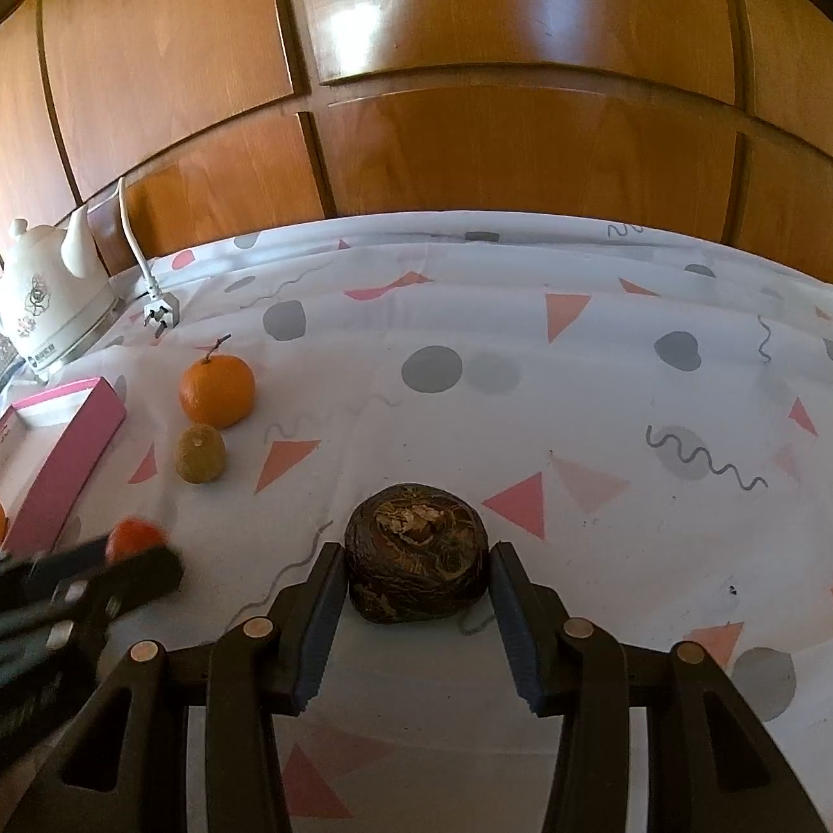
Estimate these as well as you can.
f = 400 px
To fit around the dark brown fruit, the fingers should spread 0.04 meters.
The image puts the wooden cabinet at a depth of 0.24 meters.
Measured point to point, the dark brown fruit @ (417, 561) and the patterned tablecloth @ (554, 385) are 0.11 meters apart.
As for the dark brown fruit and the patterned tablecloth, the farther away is the patterned tablecloth.
